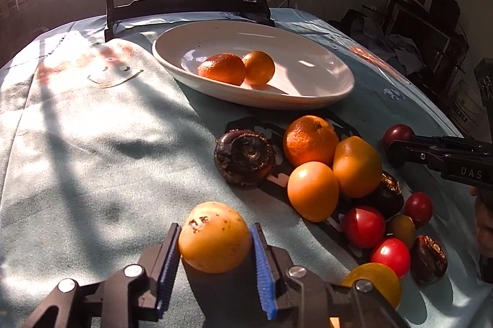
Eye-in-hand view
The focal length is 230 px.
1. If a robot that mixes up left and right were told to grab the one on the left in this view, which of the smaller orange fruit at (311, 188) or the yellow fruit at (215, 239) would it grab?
The smaller orange fruit.
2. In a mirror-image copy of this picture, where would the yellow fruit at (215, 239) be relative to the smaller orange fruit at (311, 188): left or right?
Right.
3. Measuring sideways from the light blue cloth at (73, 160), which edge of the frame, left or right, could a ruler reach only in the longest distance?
Right.
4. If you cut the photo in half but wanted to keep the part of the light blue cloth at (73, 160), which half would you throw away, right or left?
Right.
